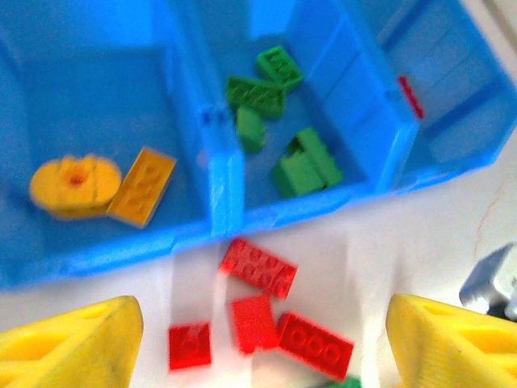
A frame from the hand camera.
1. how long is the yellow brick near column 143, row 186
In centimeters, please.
6.7
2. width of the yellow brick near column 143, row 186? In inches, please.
1.4
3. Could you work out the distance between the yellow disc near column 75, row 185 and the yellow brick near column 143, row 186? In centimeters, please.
5.1
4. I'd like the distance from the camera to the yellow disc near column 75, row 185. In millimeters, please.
244
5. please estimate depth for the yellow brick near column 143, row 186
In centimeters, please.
27.0
